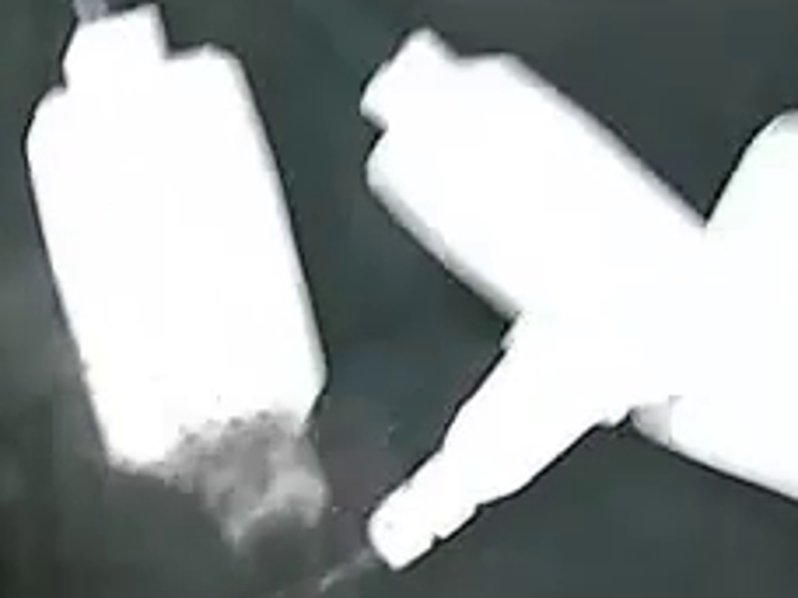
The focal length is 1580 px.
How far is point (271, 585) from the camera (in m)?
0.23
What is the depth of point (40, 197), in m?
0.22
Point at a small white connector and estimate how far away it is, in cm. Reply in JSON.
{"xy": [169, 243], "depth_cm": 21.9}
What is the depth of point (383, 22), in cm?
22.1
